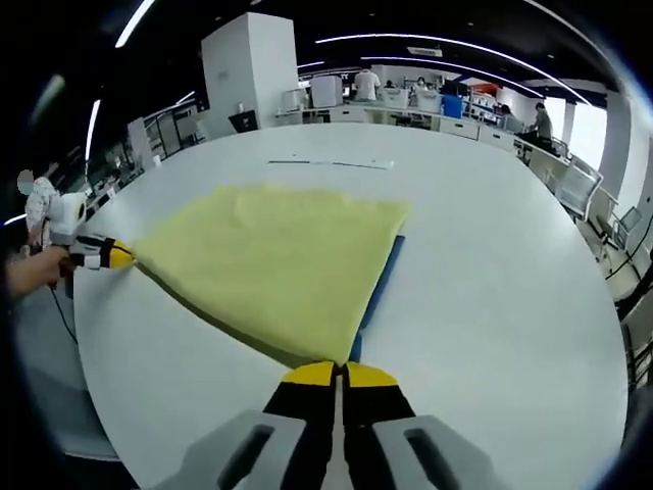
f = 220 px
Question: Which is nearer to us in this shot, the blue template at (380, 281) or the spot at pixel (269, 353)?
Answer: spot at pixel (269, 353)

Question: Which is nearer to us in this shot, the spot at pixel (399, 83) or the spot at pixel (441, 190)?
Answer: spot at pixel (441, 190)

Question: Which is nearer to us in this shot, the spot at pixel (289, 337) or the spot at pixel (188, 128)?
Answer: spot at pixel (289, 337)

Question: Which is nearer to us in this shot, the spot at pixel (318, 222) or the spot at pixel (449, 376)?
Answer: spot at pixel (449, 376)

